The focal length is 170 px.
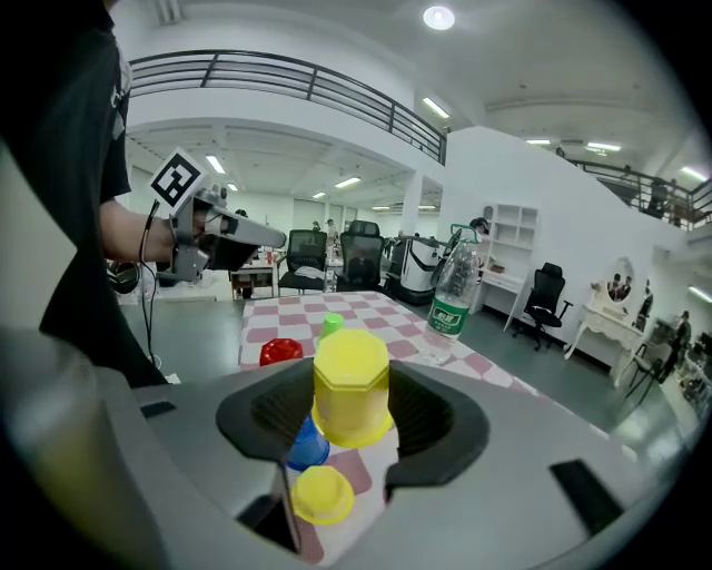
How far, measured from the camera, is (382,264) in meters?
2.77

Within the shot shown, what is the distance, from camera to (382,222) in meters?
6.41

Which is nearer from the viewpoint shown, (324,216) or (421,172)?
(421,172)

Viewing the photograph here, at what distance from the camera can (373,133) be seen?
215.7 centimetres

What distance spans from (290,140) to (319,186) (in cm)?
270.4

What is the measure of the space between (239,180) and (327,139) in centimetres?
404.8

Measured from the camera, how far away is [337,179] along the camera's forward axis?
15.003 ft

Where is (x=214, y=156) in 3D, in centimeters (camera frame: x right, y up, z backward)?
(-260.8, 234.5, -220.4)

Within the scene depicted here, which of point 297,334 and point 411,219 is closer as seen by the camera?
point 297,334

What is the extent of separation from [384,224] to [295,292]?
4923mm

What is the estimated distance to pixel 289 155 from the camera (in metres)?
2.98

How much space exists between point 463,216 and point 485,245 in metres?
0.74

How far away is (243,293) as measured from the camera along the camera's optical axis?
8.097 feet

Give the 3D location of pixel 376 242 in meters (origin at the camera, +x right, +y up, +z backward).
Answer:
(0.278, 0.433, -1.870)

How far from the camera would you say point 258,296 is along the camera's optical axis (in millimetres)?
2430

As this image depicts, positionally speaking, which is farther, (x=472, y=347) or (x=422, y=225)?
(x=422, y=225)

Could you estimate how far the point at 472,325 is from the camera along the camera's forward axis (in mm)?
2099
